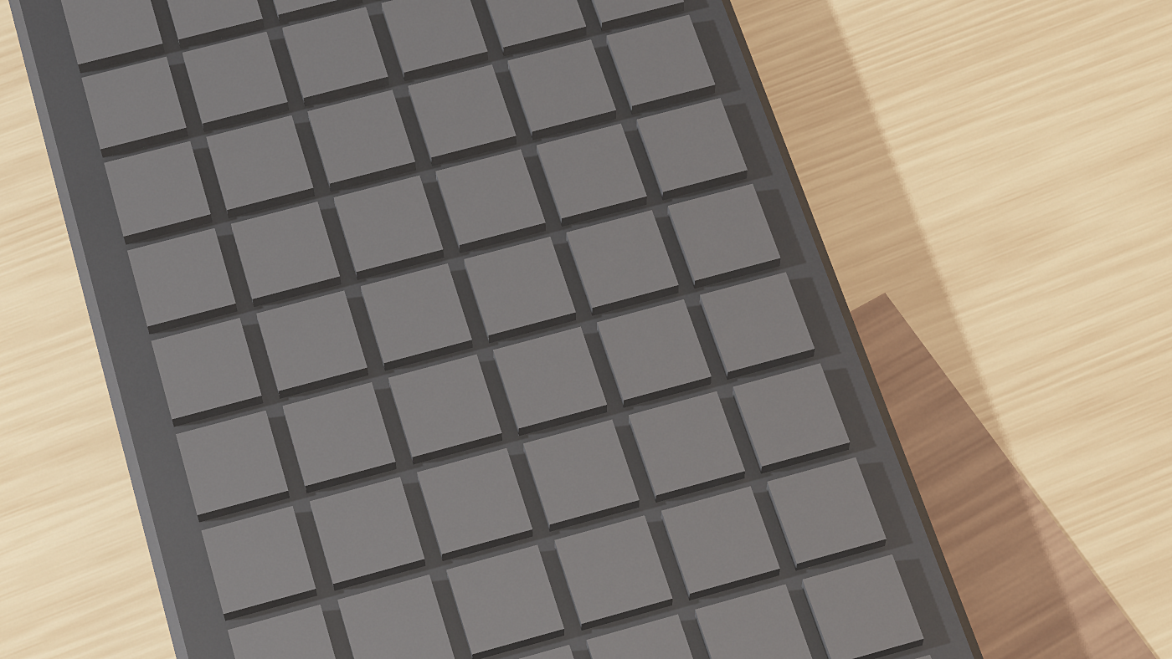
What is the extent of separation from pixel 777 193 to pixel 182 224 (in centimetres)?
10.7

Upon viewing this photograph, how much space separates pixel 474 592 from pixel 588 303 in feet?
0.195

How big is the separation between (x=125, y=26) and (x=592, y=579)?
0.463 ft

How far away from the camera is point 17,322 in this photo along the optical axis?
56.8cm

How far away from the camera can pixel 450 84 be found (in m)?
0.571

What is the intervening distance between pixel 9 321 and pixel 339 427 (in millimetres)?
72

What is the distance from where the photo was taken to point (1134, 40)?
1.955 feet

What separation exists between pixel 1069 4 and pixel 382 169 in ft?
0.457

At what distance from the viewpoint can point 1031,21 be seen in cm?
59.8

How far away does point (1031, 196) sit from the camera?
22.82 inches

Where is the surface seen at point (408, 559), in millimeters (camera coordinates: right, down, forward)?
(-30, 39, 527)

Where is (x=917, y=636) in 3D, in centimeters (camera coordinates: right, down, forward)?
(5.5, 5.1, 52.0)

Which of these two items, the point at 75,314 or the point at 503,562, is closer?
the point at 503,562

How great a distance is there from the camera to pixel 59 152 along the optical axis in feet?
1.863

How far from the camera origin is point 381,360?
1.797 ft

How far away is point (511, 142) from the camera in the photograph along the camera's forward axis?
1.862 ft

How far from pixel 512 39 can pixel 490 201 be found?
0.035 m

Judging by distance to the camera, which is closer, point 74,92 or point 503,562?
point 503,562

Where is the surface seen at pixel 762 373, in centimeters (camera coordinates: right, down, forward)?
(3.1, 0.8, 54.6)

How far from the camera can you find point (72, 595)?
54.3 cm
